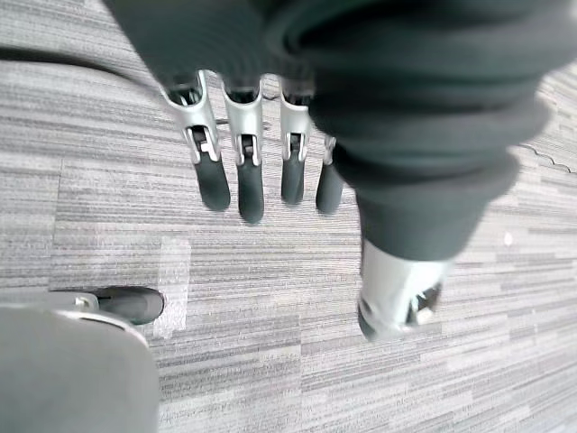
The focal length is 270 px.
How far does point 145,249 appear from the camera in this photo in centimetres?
53.7

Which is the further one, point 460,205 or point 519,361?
point 519,361

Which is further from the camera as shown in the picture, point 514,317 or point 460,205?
point 514,317

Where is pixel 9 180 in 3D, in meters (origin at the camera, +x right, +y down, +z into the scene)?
(-0.493, -0.074, 0.466)

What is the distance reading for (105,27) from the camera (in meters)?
0.55

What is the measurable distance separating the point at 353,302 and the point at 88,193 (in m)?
0.63

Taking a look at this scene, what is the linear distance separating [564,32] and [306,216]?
0.64 meters

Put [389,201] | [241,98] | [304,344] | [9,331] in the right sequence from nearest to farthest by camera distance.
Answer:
[389,201]
[241,98]
[9,331]
[304,344]

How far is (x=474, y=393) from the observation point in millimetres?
824

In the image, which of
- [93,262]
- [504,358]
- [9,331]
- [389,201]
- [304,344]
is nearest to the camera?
[389,201]

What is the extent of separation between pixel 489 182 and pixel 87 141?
647 mm

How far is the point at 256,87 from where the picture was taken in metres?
0.11

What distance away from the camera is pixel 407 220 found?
0.07 m

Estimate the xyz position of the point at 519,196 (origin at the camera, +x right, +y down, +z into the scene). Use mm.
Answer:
(865, -108, 1055)

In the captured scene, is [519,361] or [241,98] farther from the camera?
[519,361]

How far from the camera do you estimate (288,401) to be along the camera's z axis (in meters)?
0.61

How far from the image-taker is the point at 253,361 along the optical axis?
0.59 metres

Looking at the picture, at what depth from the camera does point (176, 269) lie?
0.55 meters

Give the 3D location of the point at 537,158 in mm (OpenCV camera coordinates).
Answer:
(1015, -276, 1144)

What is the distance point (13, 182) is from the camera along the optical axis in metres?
0.47

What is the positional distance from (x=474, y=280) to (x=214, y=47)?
1.05 metres

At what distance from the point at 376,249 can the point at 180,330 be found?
570 millimetres

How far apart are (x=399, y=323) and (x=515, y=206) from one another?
3.977 ft
